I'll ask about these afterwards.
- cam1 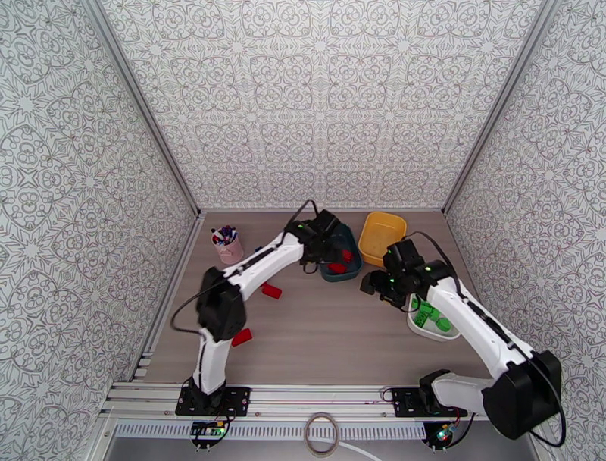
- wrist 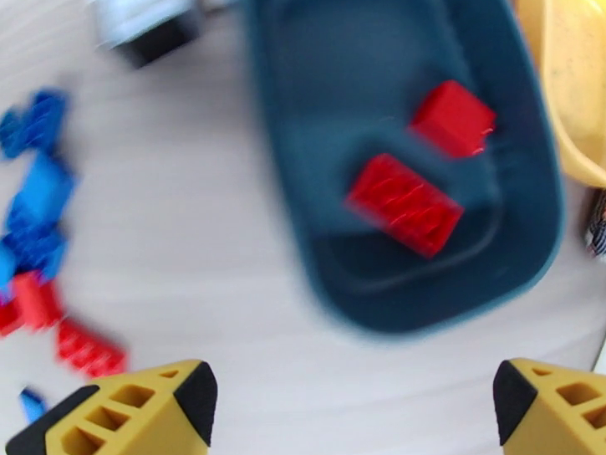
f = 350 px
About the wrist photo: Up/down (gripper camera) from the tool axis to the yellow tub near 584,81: up
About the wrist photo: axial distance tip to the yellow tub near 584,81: 23 centimeters
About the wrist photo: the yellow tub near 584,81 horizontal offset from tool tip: right 23 centimeters
